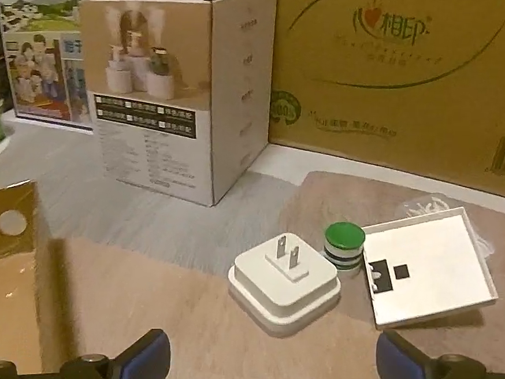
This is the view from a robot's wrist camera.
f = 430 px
1. Of right or left, which half of the picture lacks the part of the large brown carton at 438,44? Format: JSON
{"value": "left"}
2. If I flick the large brown carton at 438,44 sideways toward whichever left-or-right border of the image is farthest, does it go right or left? Format: JSON
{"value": "left"}
